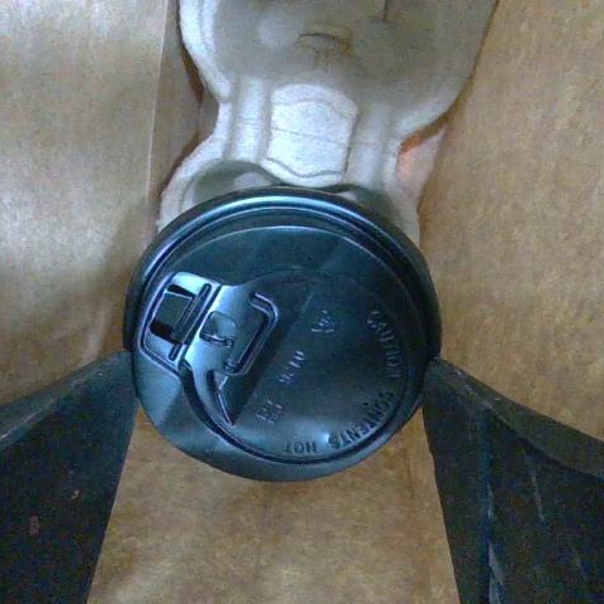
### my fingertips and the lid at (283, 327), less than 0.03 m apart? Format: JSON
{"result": true}

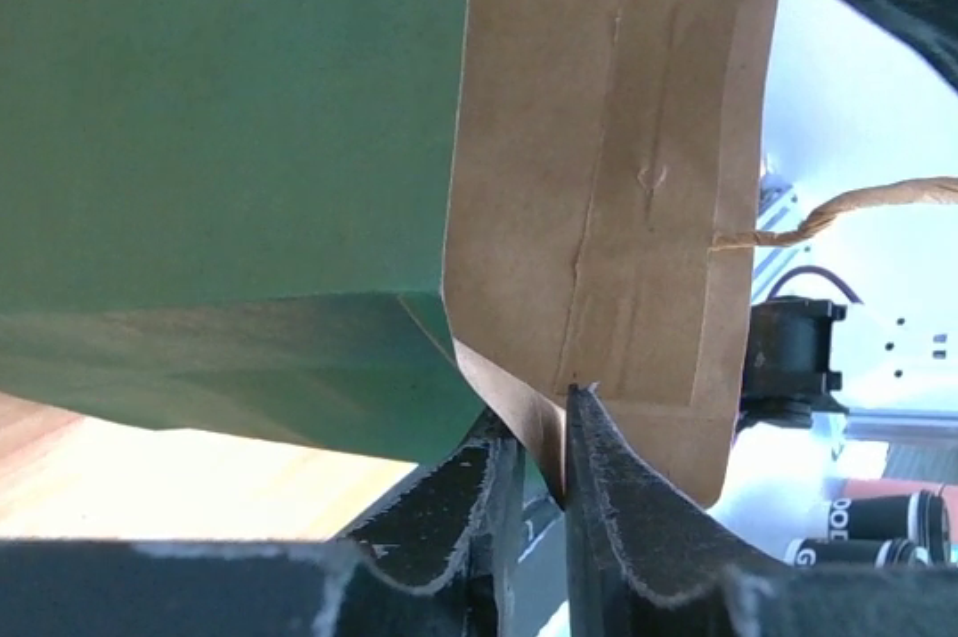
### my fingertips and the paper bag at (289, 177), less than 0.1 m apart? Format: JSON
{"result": true}

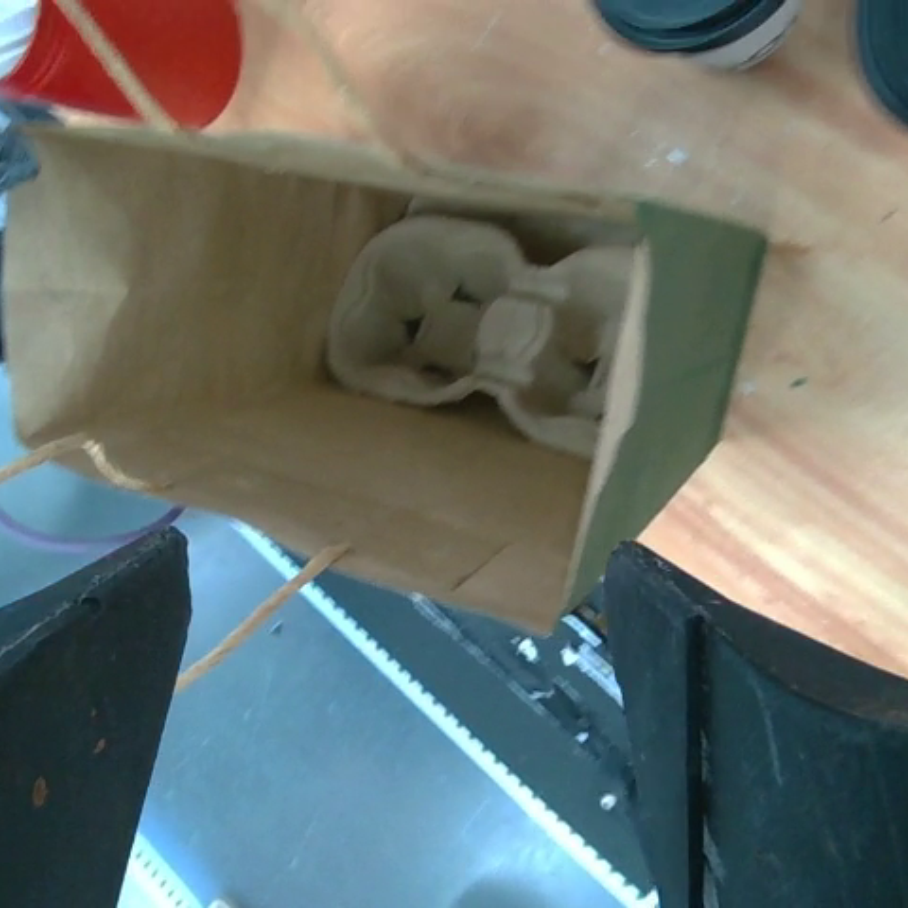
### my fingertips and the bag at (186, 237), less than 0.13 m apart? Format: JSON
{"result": false}

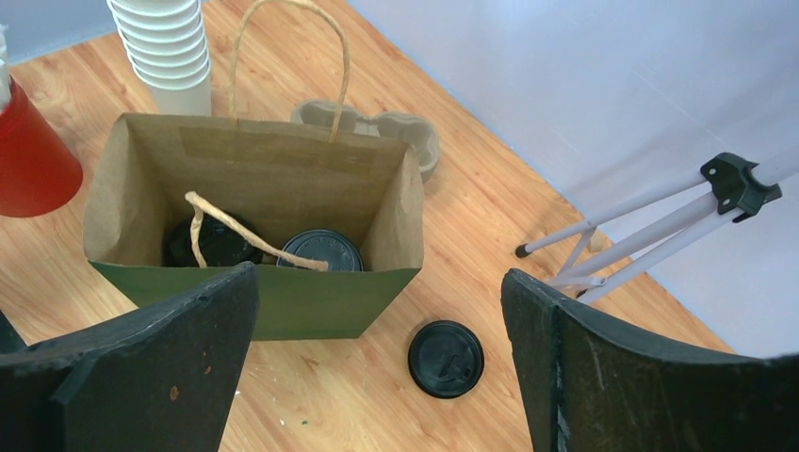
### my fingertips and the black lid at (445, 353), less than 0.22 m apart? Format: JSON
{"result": false}

